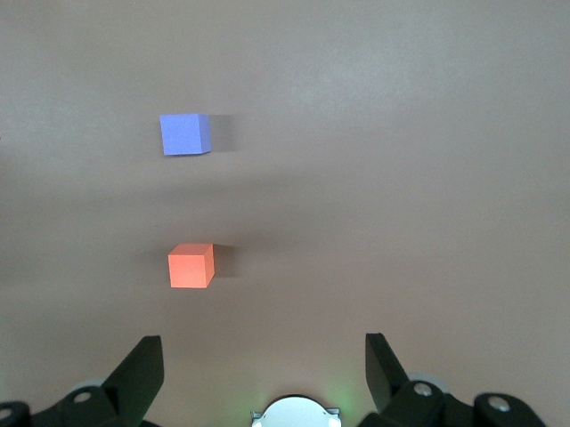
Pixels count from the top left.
Say someone nudges the blue block at (x=184, y=131) straight toward the middle of the picture. Would it slide left or right?
A. left
B. right
B
If y grows downward from the top of the photo, does the orange block at (x=191, y=260) have a smaller y than the blue block at (x=184, y=131)?
A. no
B. yes
A
With y pointing up, when moving the mouse from the blue block at (x=184, y=131) to the orange block at (x=191, y=260), is the vertical offset positive or negative?
A. positive
B. negative
B
